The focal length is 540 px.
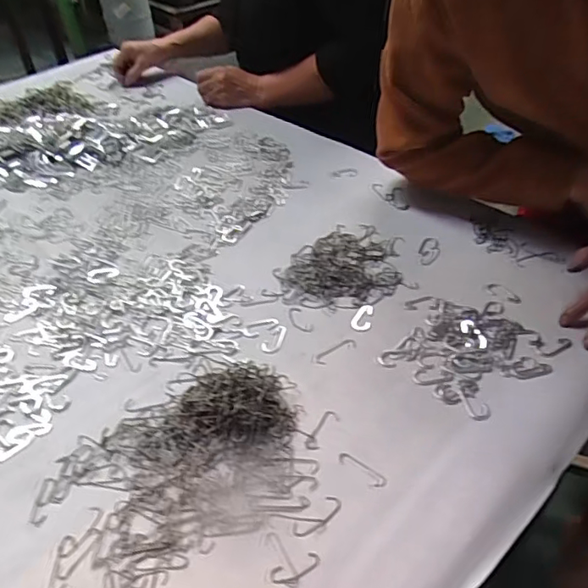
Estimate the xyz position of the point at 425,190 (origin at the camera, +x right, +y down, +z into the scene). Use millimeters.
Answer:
(165, -130, 679)

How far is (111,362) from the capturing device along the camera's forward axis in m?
0.550

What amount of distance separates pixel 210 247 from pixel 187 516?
1.122ft

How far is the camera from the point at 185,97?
3.389 ft

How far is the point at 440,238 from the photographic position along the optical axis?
0.655 meters

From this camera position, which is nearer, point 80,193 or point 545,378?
point 545,378

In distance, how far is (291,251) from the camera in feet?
2.157

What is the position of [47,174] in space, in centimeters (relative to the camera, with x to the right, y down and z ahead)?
(-38.3, -18.5, 84.2)

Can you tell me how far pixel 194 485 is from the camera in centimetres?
44.3

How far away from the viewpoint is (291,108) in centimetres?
100.1

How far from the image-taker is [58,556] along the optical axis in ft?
1.342

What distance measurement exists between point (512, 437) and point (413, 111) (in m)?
0.377

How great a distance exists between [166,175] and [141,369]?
0.385 metres

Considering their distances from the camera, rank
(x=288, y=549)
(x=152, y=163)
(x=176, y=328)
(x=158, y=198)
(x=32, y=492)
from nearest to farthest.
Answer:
(x=288, y=549), (x=32, y=492), (x=176, y=328), (x=158, y=198), (x=152, y=163)

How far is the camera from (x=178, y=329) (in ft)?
1.897

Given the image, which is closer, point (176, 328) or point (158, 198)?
point (176, 328)

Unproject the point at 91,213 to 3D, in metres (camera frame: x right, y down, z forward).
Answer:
(-0.281, -0.112, 0.751)

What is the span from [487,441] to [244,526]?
212mm

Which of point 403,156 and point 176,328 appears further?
point 403,156

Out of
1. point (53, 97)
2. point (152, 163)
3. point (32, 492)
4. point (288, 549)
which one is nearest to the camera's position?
point (288, 549)

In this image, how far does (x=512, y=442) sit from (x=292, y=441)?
0.604ft

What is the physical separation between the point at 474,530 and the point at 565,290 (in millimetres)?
283

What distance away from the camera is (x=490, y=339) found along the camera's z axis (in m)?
0.533
